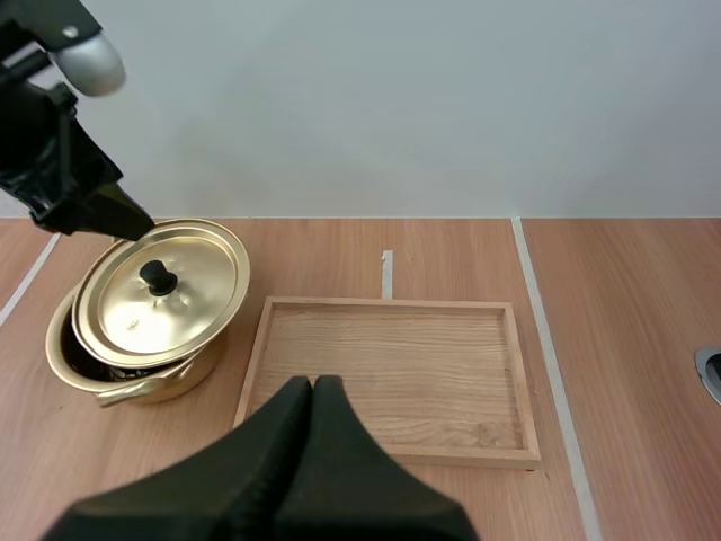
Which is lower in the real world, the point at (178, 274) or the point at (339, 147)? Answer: point at (178, 274)
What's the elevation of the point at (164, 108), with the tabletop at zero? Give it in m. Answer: 0.161
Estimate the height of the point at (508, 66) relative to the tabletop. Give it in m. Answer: 0.197
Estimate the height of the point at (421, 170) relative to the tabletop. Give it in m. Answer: 0.074
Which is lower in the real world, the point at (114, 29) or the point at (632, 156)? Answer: point at (632, 156)
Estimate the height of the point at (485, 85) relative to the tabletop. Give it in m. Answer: 0.177
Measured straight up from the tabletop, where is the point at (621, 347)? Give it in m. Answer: 0.000
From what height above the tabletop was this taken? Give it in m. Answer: 0.397
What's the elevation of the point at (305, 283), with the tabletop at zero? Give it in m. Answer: 0.000
